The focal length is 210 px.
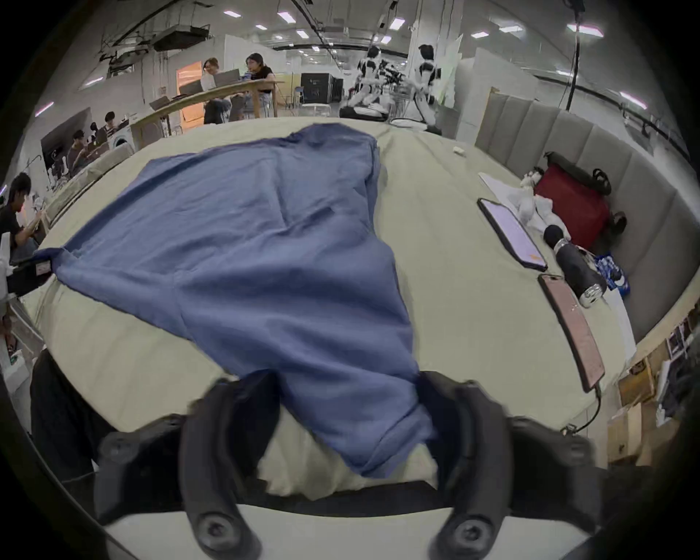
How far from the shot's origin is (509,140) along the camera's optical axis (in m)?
0.554

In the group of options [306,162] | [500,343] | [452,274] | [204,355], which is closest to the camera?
[204,355]

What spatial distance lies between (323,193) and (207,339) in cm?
18.5

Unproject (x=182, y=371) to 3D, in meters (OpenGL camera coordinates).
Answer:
(-0.113, -0.061, -0.101)

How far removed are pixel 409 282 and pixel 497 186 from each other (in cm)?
45.2

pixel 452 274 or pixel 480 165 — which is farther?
pixel 480 165

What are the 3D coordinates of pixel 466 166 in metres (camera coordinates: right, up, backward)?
(0.324, 0.319, -0.464)

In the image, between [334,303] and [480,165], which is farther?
[480,165]

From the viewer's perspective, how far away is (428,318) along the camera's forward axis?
5.92 inches

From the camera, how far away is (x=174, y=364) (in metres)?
0.102

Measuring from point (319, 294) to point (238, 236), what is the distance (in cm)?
11.0

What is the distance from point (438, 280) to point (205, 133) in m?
1.024

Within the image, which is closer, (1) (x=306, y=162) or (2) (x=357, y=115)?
(1) (x=306, y=162)

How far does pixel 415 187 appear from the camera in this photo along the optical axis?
11.70 inches

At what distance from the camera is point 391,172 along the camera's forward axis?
12.91 inches

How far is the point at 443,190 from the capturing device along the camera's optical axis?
1.022 ft

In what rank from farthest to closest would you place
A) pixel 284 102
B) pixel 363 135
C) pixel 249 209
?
pixel 284 102 → pixel 363 135 → pixel 249 209

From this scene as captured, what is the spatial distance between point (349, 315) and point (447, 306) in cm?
8.6

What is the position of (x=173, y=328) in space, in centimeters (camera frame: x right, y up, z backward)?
(-13.2, -3.6, -11.6)

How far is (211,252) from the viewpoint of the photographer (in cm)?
16.2

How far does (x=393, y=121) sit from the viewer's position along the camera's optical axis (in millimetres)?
2212

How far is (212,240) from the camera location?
0.557 feet

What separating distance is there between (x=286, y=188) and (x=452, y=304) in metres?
0.231
